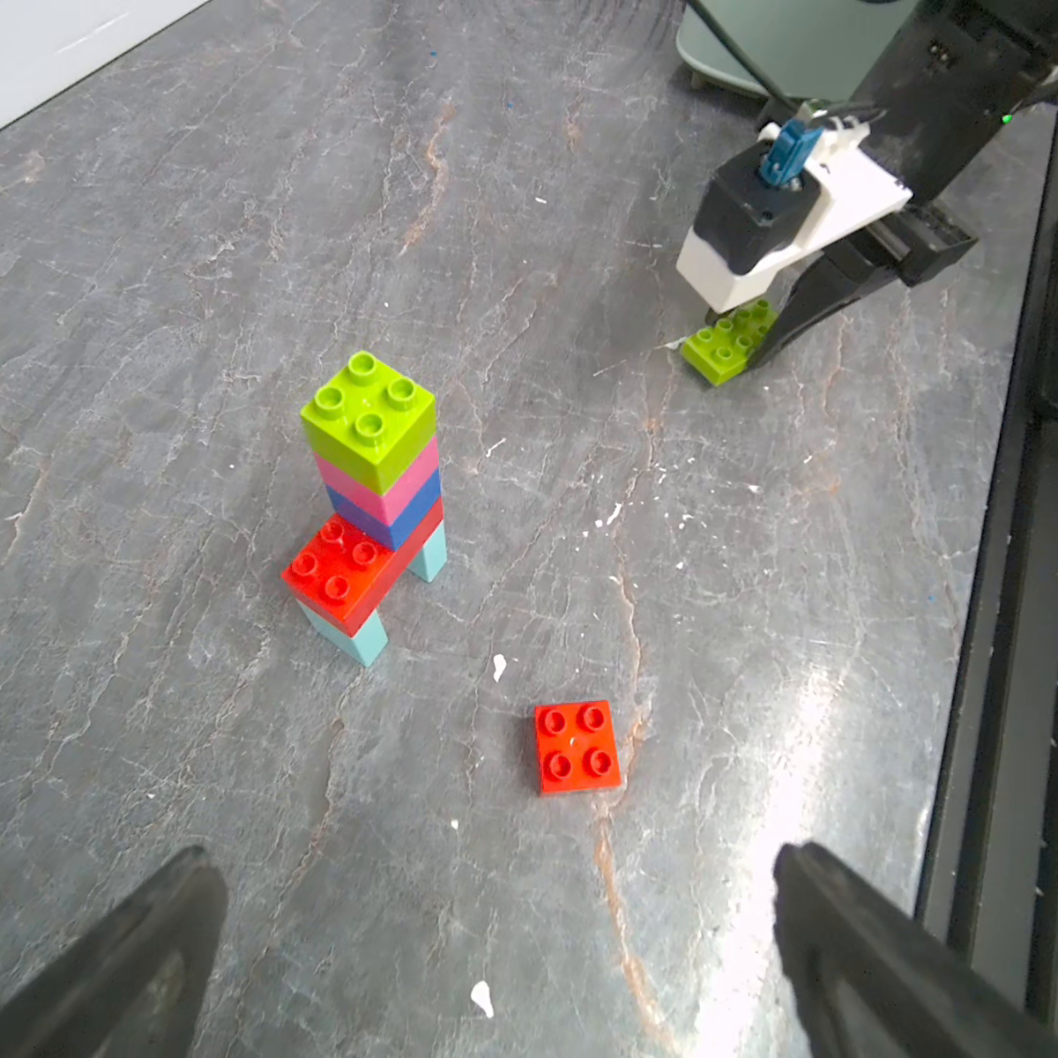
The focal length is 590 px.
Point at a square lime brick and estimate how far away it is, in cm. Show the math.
Position in the image: (370, 416)
Endpoints: (321, 387), (418, 455)
Size in the image = √((418 − 321)² + (455 − 387)²) = 118 px
Actual size ≈ 3.7 cm
Depth = focal length × actual size / size in the image = 590 × 3.7 / 118 = 18.5 cm
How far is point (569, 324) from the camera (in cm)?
37.2
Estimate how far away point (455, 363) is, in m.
0.35
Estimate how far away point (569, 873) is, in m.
0.24
